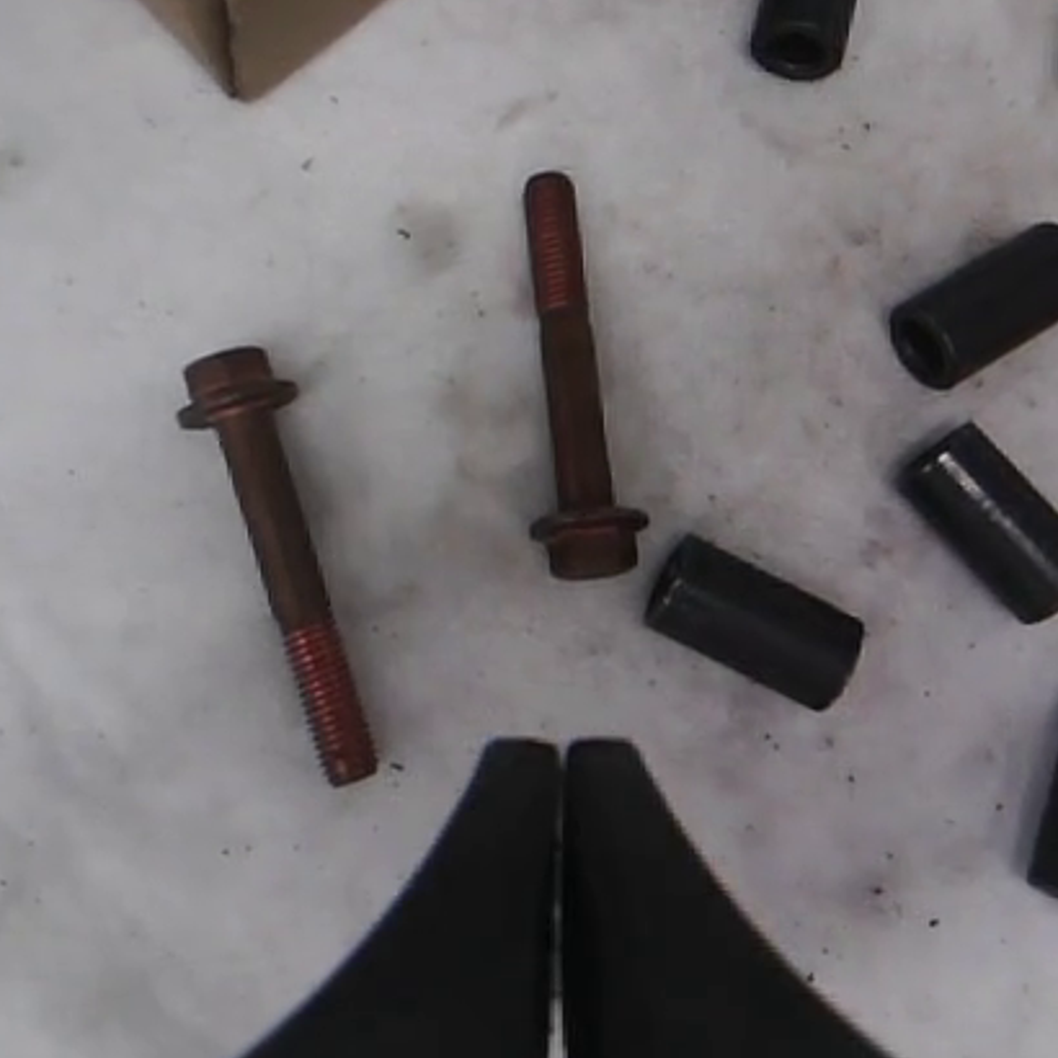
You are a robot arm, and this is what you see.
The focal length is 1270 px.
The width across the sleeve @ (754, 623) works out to 0.017 m.
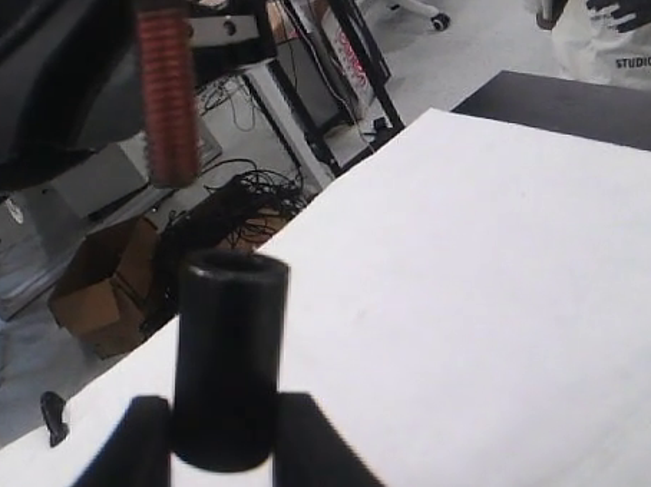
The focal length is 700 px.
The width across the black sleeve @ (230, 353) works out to 0.017 m.
